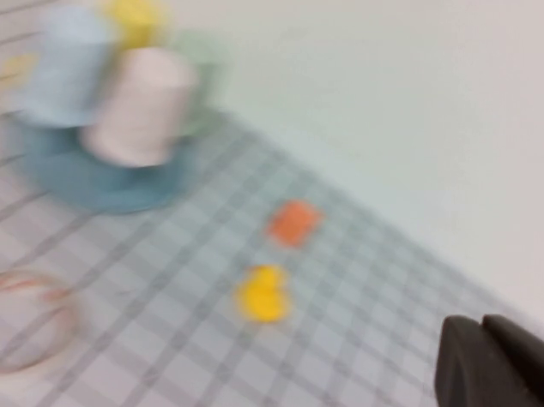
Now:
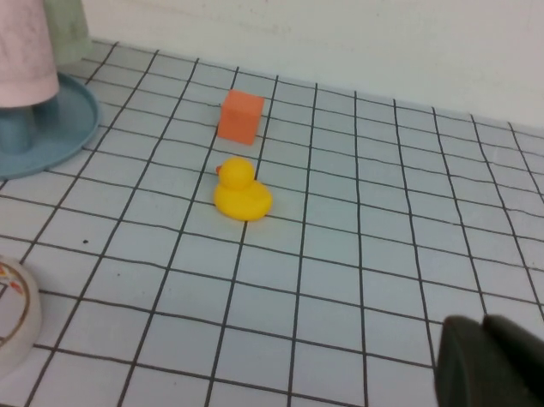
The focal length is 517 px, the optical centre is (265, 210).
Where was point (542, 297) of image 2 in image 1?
out of view
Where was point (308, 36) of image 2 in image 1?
[375, 176]
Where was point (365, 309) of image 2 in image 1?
out of view
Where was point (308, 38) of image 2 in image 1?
[375, 177]
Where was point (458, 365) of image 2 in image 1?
on the gripper
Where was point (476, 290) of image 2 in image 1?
out of view
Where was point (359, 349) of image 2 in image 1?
out of view
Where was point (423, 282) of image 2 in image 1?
out of view
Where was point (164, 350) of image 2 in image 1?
out of view
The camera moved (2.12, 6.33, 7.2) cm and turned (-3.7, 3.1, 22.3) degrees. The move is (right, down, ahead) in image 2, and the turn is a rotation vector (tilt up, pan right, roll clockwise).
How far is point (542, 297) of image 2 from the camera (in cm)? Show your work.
In image 1: out of view, so can't triangulate
Depth by eye ~ 39.7 cm
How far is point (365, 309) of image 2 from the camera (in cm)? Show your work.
In image 1: out of view, so can't triangulate
Depth by eye ~ 35.6 cm
